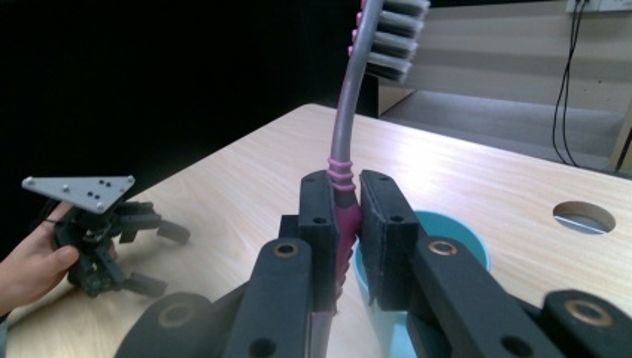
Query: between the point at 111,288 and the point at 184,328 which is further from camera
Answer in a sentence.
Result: The point at 111,288 is the more distant one.
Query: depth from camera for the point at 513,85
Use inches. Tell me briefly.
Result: About 51.7 in from the camera.
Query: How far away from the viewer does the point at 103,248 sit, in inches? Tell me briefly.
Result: About 13.8 in.
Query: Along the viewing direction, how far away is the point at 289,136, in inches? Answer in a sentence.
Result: Its depth is about 24.6 in.
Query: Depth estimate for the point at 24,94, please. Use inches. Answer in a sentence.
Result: It's 29.7 in away.
